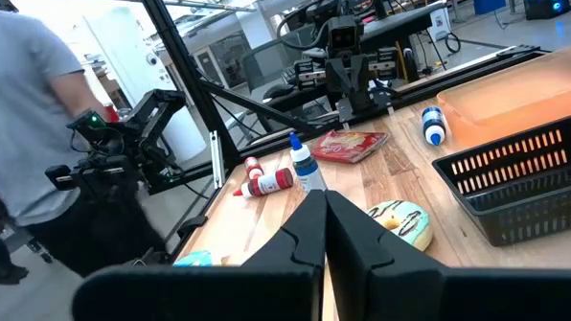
Is the gap between the fingertips and the blue-tipped bottle near (434, 128) smaller than 79 centimeters? Return a boolean.
True
Would a 9 centimeters advance of the TCP along its approach vector fall short of the black basket near (523, 181)? Return a boolean.
True
What is the lateral distance, with direction, from the gripper tips to the black basket near (523, 181)?
24.2 centimeters to the right
